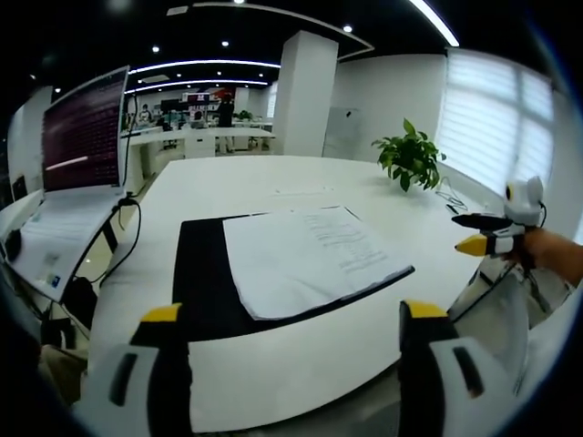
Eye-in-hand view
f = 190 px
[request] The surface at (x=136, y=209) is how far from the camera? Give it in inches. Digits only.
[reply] 17.6
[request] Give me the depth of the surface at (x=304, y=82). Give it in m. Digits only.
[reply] 2.380
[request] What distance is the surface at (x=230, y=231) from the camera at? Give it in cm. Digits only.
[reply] 42.2
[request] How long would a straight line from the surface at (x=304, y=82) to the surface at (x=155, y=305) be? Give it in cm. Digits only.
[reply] 310.8
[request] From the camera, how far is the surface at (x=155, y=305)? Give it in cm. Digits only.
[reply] 22.4
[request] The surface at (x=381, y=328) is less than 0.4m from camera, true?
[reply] Yep.
